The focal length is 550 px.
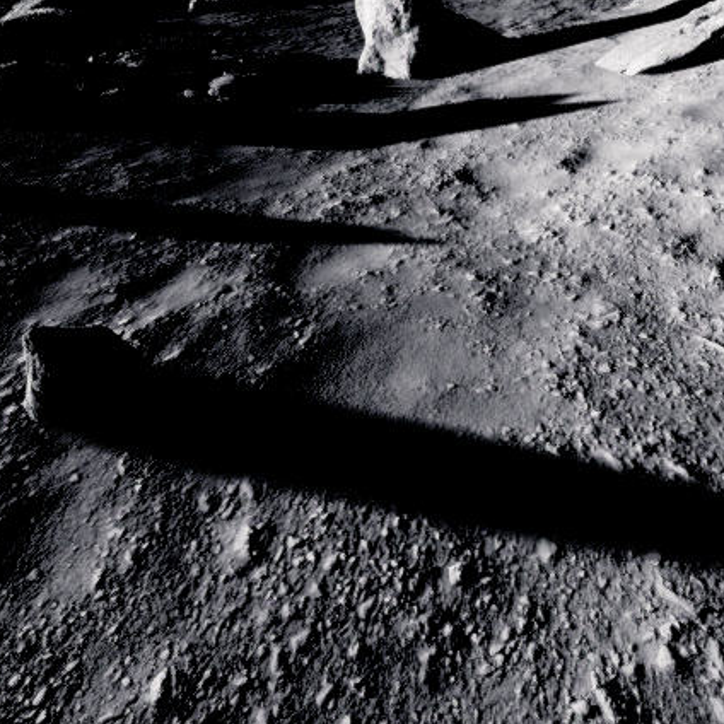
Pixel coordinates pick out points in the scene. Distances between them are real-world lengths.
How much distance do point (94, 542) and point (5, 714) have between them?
64cm

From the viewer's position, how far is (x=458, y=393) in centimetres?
296

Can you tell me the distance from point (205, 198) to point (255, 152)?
1746 millimetres

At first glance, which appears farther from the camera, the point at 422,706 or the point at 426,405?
the point at 426,405

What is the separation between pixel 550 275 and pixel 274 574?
2.72 meters

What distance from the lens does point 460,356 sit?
10.5 ft

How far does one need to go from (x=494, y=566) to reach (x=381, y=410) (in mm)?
962

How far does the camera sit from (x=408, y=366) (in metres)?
3.17

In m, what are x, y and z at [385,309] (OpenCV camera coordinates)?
(0.15, -0.37, 3.65)

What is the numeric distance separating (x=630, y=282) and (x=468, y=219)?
157cm

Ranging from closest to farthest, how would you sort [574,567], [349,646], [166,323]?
[349,646] → [574,567] → [166,323]

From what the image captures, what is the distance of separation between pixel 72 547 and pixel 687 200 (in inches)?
176

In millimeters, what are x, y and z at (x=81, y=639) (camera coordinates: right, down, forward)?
(-1036, 1005, 2057)

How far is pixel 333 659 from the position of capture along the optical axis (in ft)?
6.44

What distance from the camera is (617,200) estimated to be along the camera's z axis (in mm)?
4325

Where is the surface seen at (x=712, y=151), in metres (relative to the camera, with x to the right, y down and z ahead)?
(2.83, -1.73, 4.45)

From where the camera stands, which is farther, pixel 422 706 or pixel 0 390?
pixel 0 390

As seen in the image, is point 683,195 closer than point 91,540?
No

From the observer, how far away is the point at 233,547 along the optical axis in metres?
2.32

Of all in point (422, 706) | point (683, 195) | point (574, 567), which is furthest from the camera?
point (683, 195)

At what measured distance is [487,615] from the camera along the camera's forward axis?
6.73 ft

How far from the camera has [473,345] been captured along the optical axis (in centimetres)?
328

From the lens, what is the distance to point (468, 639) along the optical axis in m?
1.99
